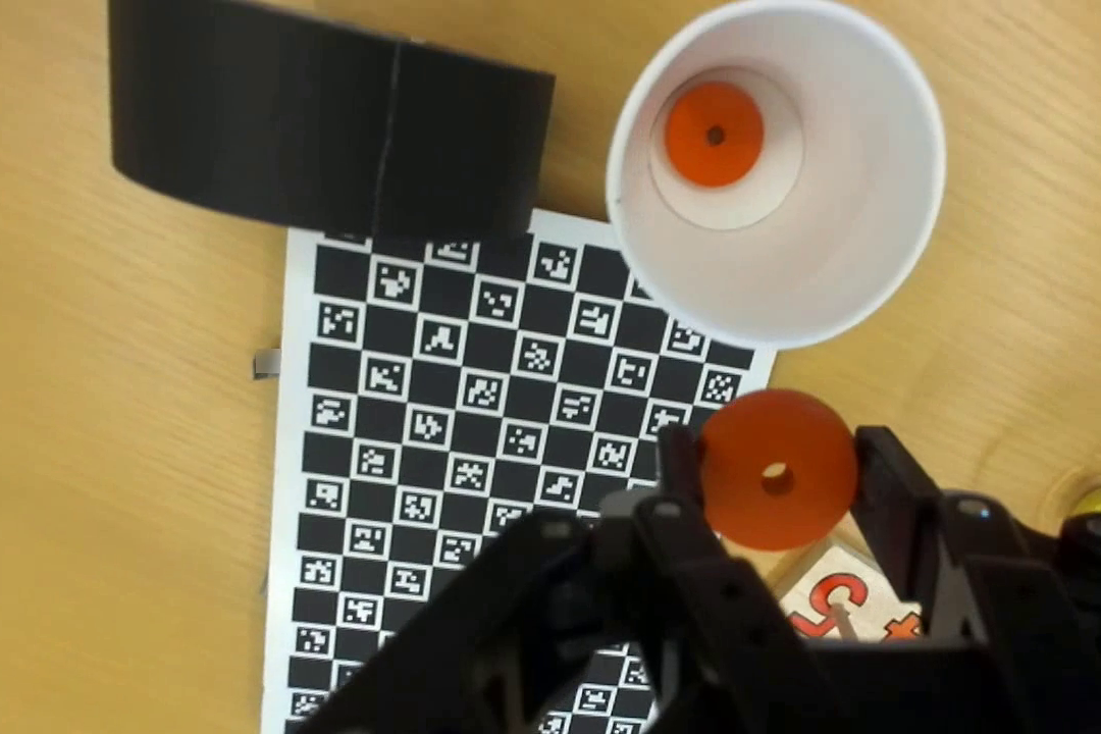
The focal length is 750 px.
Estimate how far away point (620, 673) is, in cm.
37.8
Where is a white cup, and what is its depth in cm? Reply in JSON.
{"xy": [852, 256], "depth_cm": 23.1}
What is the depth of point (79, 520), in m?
0.350
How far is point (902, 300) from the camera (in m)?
0.320
